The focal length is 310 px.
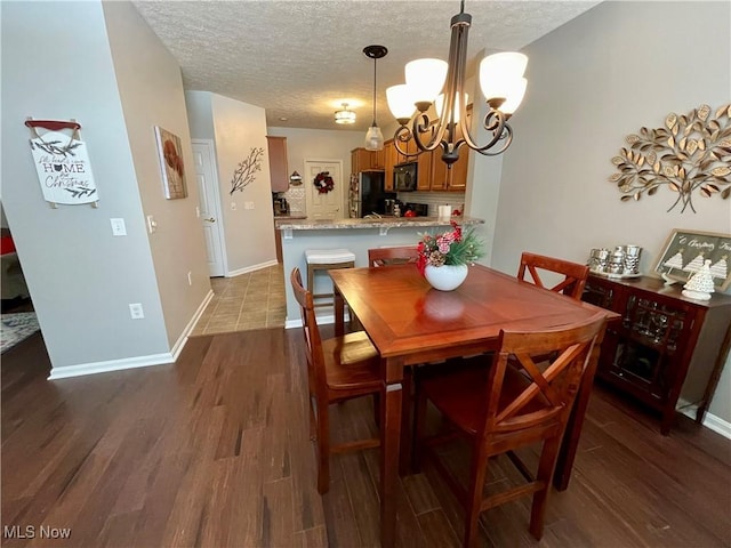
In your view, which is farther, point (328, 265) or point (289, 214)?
point (289, 214)

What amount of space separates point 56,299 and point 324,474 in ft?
7.55

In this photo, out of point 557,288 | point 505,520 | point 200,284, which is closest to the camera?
point 505,520

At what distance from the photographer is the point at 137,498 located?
1.44 meters

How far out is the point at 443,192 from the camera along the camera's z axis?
14.6 ft

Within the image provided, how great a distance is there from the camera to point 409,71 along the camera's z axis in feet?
4.98

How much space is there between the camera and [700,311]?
1.56 m

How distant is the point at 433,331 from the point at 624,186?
2.04 m

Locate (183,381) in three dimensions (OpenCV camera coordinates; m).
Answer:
(-1.34, 0.80, 2.30)

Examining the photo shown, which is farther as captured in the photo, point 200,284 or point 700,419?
point 200,284

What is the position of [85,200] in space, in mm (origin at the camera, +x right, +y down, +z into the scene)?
(-1864, -490, 2078)

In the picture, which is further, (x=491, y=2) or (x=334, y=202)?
(x=334, y=202)

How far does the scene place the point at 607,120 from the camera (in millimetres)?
2262

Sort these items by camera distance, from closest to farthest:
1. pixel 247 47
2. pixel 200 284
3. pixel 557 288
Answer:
pixel 557 288 → pixel 247 47 → pixel 200 284

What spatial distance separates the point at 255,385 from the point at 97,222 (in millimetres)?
1572

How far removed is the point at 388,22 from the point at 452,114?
137 centimetres

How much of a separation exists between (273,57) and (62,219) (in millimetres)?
2314

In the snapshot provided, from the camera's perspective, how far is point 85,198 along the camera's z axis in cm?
207

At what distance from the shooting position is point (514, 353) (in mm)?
899

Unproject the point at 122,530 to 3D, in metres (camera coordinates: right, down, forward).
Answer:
(-1.01, 1.07, 1.31)

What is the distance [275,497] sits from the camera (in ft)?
4.71

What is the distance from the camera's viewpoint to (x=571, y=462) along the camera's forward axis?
55.5 inches

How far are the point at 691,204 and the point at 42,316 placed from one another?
14.1 ft
